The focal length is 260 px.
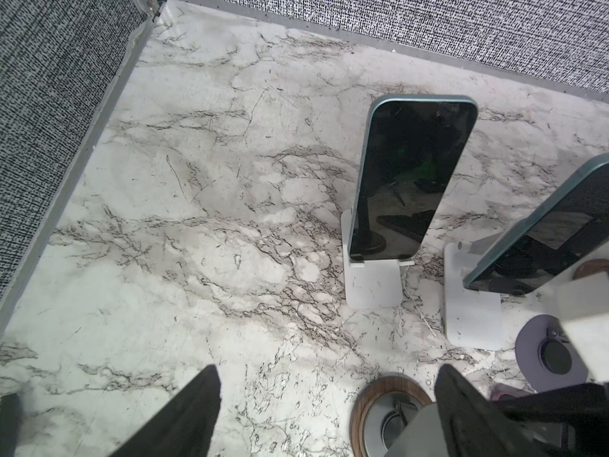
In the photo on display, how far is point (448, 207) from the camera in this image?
1.034 feet

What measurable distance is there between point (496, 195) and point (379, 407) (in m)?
0.285

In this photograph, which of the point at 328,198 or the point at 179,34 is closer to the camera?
the point at 328,198

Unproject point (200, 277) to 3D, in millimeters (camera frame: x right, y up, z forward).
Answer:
(-115, -51, 294)

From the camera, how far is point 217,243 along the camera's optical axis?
0.305 m

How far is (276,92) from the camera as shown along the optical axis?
14.27 inches

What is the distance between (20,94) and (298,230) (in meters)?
0.352

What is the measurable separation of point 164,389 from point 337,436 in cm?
17.8

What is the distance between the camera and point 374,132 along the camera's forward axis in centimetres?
16.1

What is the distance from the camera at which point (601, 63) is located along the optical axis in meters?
0.355

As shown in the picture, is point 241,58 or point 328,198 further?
point 241,58

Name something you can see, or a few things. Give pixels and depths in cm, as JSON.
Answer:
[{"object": "phone", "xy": [413, 178], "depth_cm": 18.5}]

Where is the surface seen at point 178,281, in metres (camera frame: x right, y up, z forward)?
(-0.138, -0.055, 0.293)

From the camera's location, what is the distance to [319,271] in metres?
0.295

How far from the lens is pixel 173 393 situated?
0.263 meters

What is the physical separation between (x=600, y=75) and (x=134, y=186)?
2.270 feet

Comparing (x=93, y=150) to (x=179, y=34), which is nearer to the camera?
(x=93, y=150)

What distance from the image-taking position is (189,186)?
0.324 meters
